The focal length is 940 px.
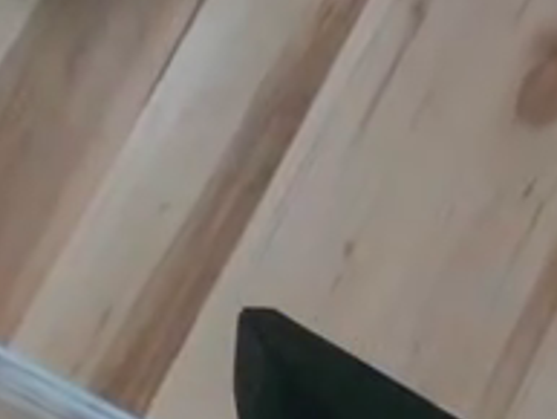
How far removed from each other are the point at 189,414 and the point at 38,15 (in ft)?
0.407

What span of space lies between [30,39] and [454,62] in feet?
0.436

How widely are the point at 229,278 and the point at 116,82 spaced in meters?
0.067

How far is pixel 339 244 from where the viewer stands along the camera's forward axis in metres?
0.291

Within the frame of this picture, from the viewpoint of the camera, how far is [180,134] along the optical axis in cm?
27.9

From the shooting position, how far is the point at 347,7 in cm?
30.1

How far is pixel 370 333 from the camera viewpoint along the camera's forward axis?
291mm

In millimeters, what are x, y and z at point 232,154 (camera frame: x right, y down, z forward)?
(-15, -16, 283)

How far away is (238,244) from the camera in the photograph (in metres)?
0.281

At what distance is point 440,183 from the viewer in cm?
30.5

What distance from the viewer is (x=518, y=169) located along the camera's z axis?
314 mm

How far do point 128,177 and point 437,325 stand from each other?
10.3cm

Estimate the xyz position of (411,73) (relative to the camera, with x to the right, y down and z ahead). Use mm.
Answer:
(39, -42, 306)

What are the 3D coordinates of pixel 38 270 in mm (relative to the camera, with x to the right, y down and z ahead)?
(-68, 17, 260)

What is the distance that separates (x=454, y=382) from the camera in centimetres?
29.8

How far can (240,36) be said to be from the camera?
288 mm
